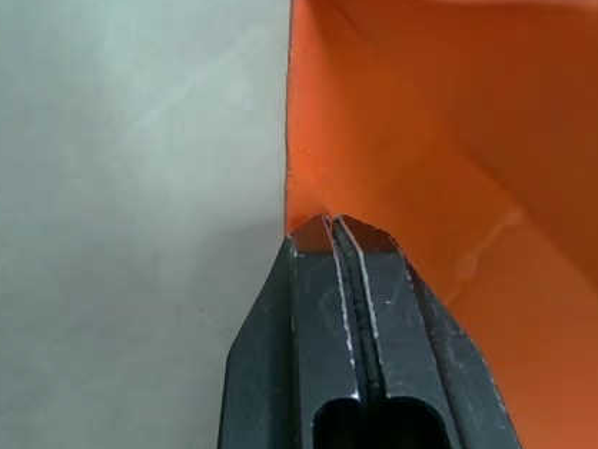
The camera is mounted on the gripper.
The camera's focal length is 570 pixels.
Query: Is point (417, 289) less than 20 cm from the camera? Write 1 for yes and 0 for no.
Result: 1
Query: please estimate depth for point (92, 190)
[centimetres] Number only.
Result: 8.9
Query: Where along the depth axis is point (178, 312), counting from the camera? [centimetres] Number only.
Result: 9.2
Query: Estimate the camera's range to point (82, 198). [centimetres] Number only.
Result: 8.8
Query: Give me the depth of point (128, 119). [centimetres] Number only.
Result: 9.5
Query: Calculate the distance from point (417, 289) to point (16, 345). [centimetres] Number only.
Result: 5.6
